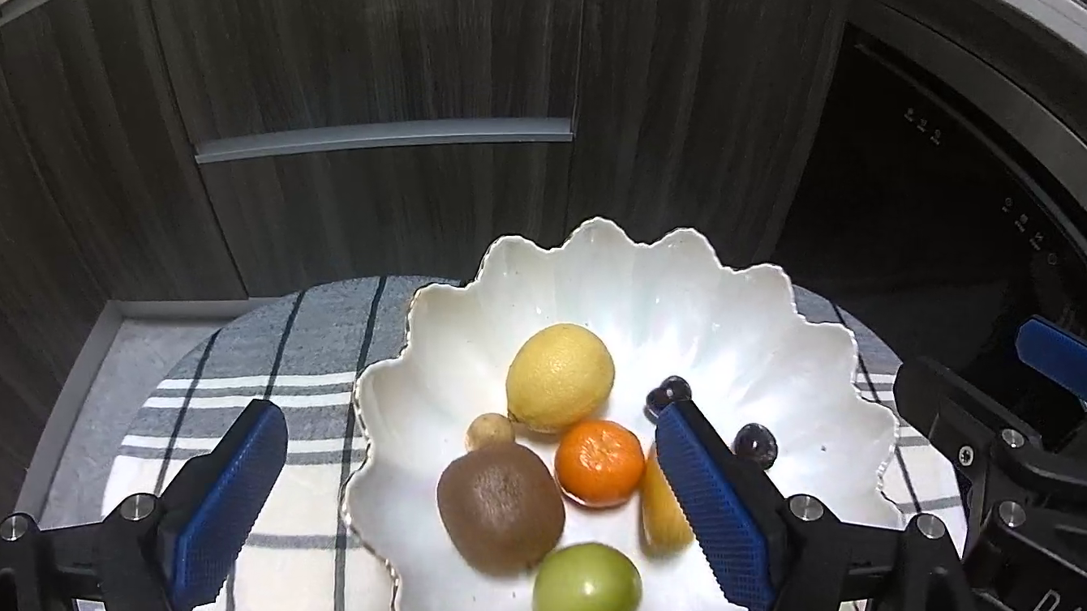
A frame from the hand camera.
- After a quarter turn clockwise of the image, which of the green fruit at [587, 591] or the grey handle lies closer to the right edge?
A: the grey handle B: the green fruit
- A
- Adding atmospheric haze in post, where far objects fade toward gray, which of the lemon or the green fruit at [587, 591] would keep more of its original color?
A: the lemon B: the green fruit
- B
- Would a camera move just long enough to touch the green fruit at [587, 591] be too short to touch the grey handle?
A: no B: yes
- B
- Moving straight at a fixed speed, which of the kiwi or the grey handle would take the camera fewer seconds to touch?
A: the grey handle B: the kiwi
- B
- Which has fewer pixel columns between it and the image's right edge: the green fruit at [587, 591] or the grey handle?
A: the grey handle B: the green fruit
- B
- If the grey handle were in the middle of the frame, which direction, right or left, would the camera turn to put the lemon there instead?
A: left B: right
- B
